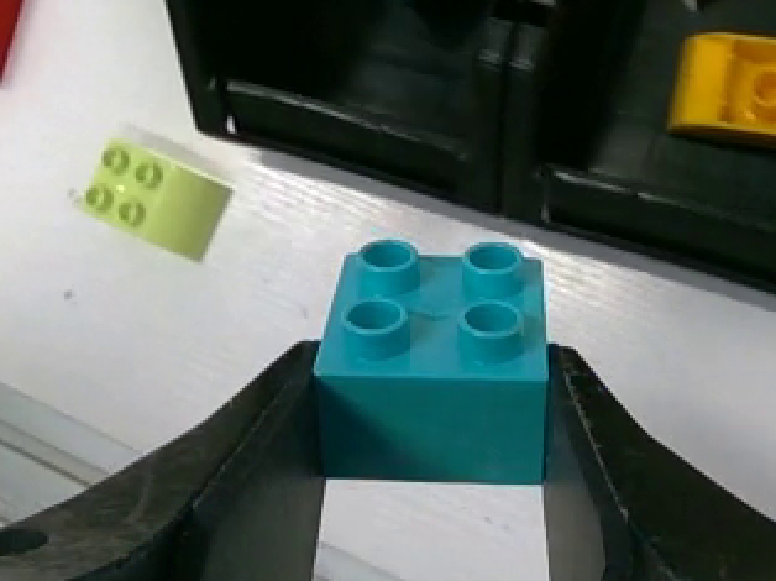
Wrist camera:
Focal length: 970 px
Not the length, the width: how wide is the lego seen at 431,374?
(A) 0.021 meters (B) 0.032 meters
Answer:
B
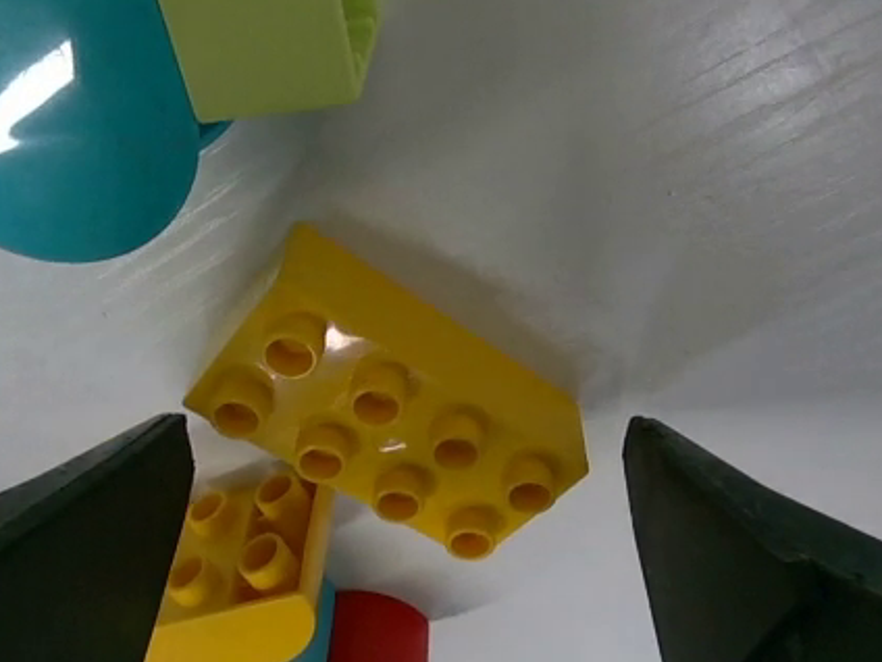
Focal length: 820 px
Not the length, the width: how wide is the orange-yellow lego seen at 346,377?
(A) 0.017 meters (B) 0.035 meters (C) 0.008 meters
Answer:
B
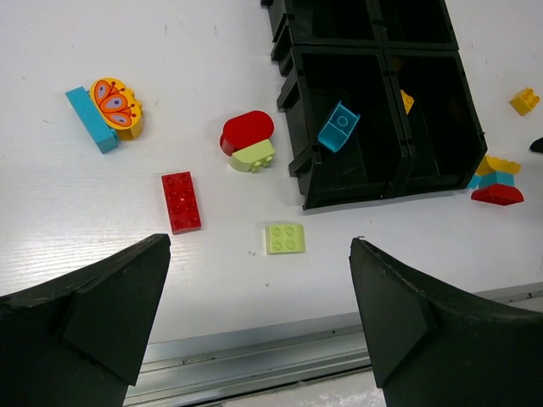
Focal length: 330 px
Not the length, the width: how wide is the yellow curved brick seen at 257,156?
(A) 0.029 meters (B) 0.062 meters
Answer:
A
